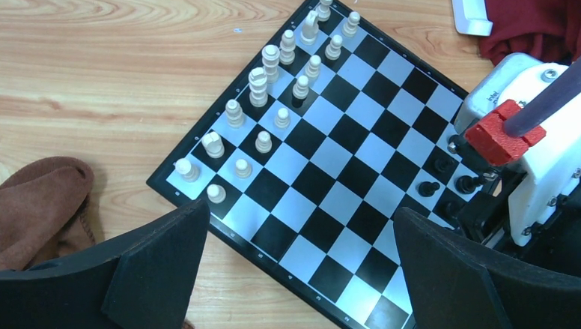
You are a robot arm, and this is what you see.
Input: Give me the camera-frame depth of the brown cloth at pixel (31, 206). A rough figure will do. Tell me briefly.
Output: 0.27 m.
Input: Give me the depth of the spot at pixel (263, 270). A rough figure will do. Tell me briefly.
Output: 0.29 m.
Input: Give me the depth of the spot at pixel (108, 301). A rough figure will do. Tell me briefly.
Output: 0.08 m.
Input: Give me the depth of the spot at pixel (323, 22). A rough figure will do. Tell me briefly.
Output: 0.35 m.
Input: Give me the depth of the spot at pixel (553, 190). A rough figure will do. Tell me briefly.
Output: 0.14 m.
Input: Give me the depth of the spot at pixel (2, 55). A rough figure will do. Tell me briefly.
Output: 0.33 m.
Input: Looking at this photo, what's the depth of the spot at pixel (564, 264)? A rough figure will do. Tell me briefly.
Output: It's 0.15 m away.
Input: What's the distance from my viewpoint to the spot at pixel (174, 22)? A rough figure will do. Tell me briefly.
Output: Roughly 0.35 m.
